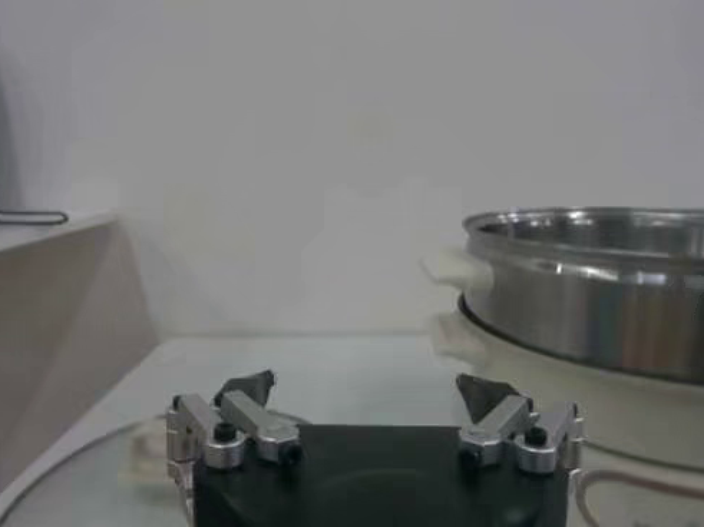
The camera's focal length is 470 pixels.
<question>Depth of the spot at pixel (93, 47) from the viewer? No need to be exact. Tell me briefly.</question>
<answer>I'd estimate 696 millimetres.</answer>
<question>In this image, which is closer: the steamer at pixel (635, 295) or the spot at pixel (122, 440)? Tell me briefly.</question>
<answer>The steamer at pixel (635, 295) is in front.</answer>
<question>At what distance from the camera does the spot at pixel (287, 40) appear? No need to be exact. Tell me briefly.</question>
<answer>684 millimetres, roughly.</answer>
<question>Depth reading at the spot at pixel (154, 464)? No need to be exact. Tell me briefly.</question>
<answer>Looks like 461 millimetres.</answer>
